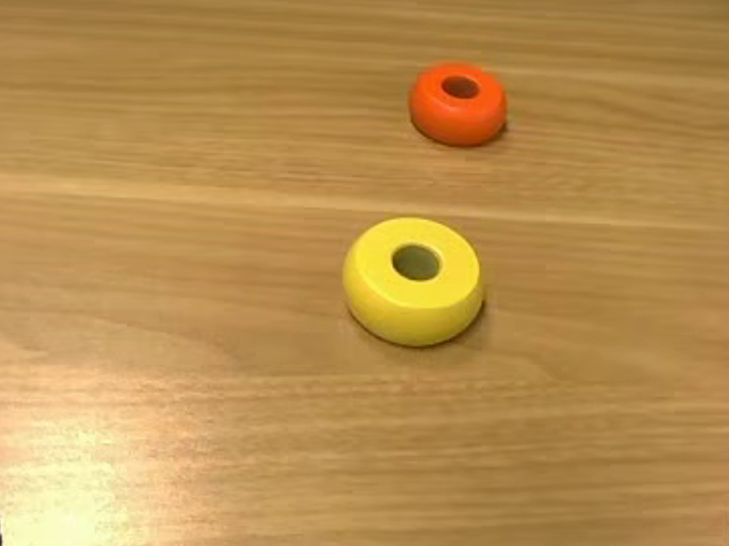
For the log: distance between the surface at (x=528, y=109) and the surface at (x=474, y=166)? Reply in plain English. Around 56 mm.
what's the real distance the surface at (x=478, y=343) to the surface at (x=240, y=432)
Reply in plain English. Estimated: 86 mm.
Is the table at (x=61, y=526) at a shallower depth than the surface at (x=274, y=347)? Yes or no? Yes
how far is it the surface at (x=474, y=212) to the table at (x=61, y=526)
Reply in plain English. That's roughly 187 mm.
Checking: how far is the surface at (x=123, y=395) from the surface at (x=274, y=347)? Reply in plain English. My estimate is 49 mm.
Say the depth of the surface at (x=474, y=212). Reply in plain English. It's roughly 316 mm from the lens.
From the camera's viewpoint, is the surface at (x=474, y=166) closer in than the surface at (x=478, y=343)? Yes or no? No
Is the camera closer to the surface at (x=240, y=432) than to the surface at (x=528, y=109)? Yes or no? Yes
